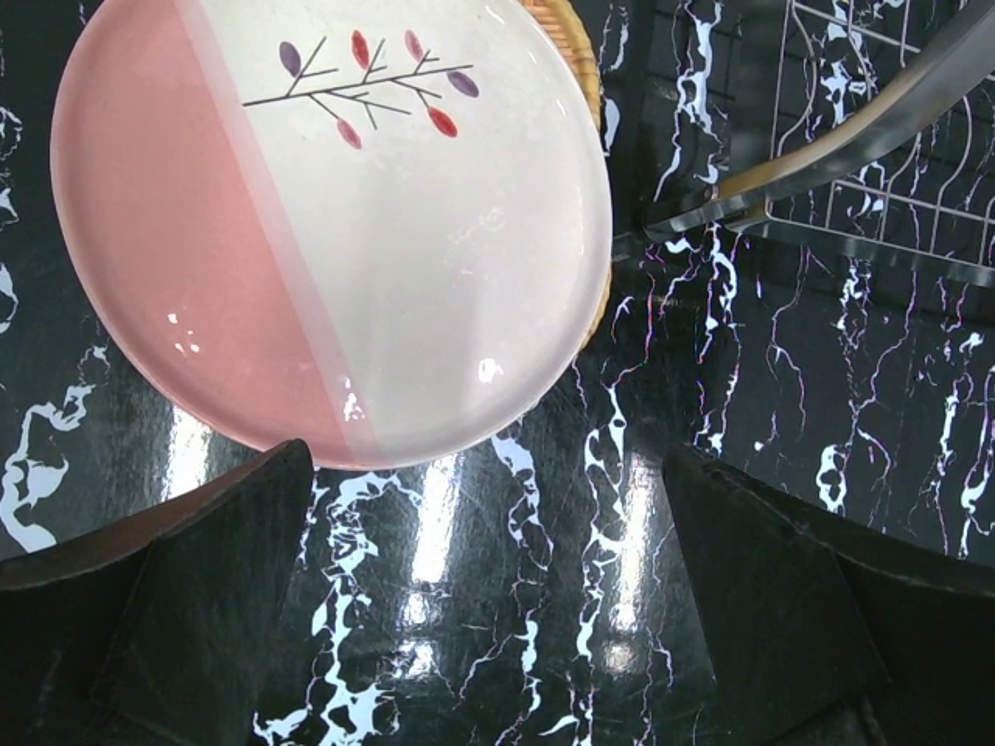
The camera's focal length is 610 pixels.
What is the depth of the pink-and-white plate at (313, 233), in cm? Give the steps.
Physical size ≈ 20.4 cm
Edges: (64, 235), (611, 235)
Apparent size = 611 - 64 = 547 px
Distance from the camera = focal length * physical size / apparent size = 610 * 20.4 / 547 = 22.7 cm
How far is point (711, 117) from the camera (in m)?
0.348
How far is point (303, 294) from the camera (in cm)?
22.7
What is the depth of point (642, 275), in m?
0.340
